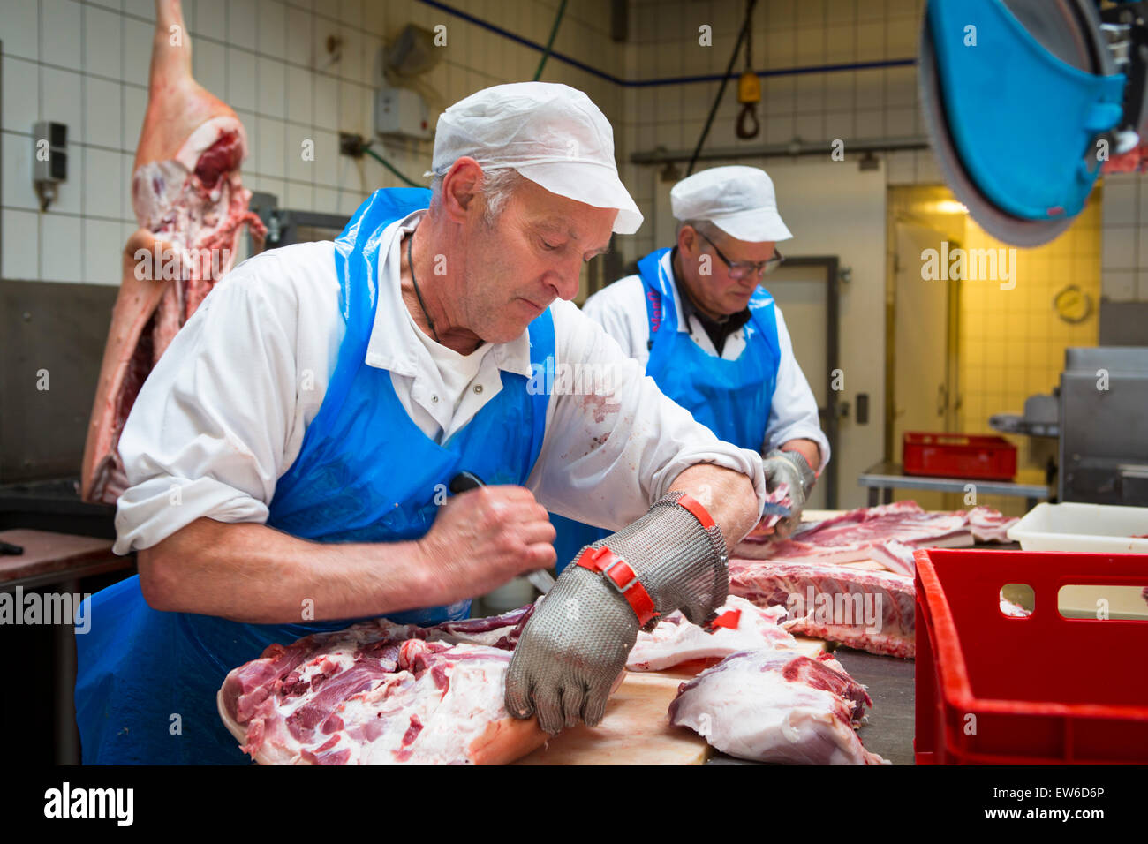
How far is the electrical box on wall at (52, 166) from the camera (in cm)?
360.0
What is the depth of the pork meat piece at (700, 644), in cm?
181.3
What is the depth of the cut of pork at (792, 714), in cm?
141.3
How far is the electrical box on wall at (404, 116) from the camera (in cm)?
530.5
